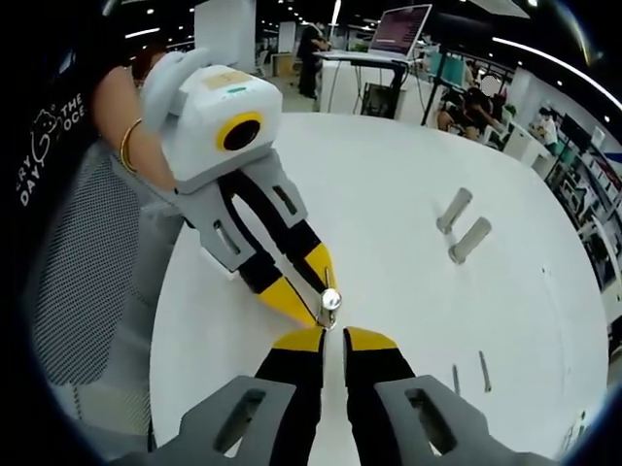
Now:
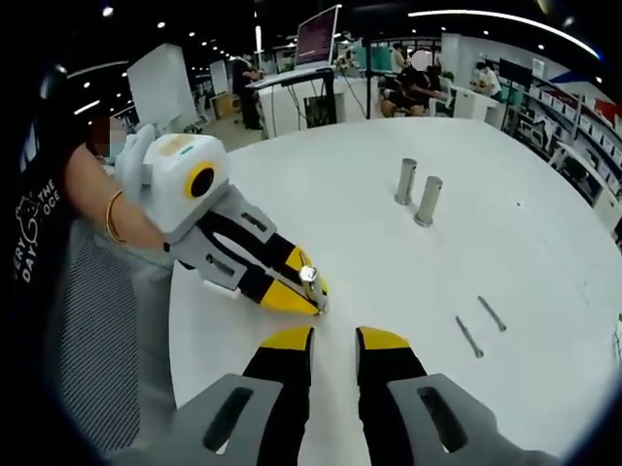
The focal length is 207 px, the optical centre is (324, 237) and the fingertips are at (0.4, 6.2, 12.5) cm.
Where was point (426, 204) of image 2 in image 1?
[466, 241]
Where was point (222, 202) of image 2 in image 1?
[256, 165]
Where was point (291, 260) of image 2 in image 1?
[311, 258]
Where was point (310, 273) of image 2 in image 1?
[334, 299]
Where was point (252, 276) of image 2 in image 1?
[258, 263]
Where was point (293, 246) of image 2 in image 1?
[319, 241]
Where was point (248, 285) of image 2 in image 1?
[250, 272]
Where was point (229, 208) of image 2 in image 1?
[262, 174]
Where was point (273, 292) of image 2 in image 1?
[276, 289]
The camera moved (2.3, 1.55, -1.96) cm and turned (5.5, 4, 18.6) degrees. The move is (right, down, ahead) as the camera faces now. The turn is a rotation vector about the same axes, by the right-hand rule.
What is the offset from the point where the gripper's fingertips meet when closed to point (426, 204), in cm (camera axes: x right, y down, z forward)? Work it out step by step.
Same point in image 1: (466, 241)
Lens distortion: too large to triangulate
Depth by eye ≈ 22.6 cm
Right of the camera ≈ 12.3 cm
Down from the camera ≈ -4.0 cm
Offset = (right, down, depth) − fingertips = (12.3, -4.0, 22.6) − (0.4, 6.2, 12.5) = (11.9, -10.2, 10.1) cm
Between the fingers? no
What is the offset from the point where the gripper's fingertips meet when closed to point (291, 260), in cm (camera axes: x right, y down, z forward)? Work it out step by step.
Same point in image 1: (311, 258)
Lens distortion: small
With the camera's turn undone = (311, 258) rotated by (-5.5, -4, -18.6) degrees = (307, 284)
Disparity in y = 284 − 260 = 24 px
Pixels from centre = 284 − 237 = 47 px
Depth = (focal length × move down − pixels from centre × move ahead) / disparity = (207 × 1.55 − 47 × (-1.96)) / 24 = (320.85 − (-92.12)) / 24 = 412.97 / 24 = 17.2 cm
Right of the camera = (x − centre x) × depth / focal length = (291 − 324) × 17.2 / 207 = -2.7 cm
Down from the camera = (y − centre y) × depth / focal length = (260 − 237) × 17.2 / 207 = 1.9 cm
Offset = (right, down, depth) − fingertips = (-2.7, 1.9, 17.2) − (0.4, 6.2, 12.5) = (-3.1, -4.3, 4.7) cm
Between the fingers? no
